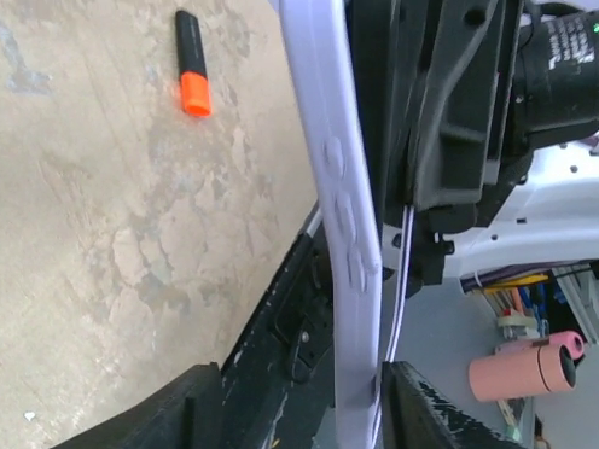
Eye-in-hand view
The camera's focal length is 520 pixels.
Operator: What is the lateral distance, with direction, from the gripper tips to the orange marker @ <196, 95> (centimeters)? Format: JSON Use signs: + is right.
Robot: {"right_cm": -11.2}
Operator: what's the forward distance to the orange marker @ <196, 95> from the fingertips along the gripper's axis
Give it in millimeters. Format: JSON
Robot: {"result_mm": 356}
